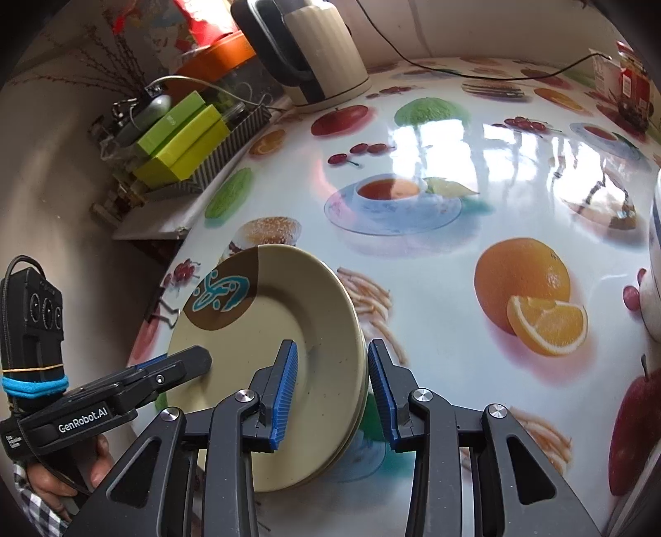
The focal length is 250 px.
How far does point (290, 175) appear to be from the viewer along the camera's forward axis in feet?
0.857

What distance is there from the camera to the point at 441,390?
11.1 cm

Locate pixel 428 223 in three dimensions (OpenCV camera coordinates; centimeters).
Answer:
(6.7, -3.9, 16.0)

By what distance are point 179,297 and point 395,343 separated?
0.233m

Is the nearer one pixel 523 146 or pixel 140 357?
pixel 523 146

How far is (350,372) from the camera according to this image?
0.103 m

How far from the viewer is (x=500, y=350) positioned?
0.106 metres

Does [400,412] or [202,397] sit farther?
[202,397]

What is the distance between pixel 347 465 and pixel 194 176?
1.380 ft

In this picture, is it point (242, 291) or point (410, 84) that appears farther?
point (410, 84)

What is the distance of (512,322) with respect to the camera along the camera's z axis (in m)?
0.109

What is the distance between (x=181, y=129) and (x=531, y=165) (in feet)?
1.696

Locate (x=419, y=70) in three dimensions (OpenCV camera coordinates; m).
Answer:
(0.157, -0.369, 0.312)

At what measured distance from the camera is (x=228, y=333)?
0.520 feet

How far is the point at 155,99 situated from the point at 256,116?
213 millimetres

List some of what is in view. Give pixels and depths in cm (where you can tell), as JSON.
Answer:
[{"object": "table", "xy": [434, 264], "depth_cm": 14.5}, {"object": "kettle", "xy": [306, 50]}]

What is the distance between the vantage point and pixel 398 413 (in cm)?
7.0

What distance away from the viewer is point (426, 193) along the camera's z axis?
173 millimetres
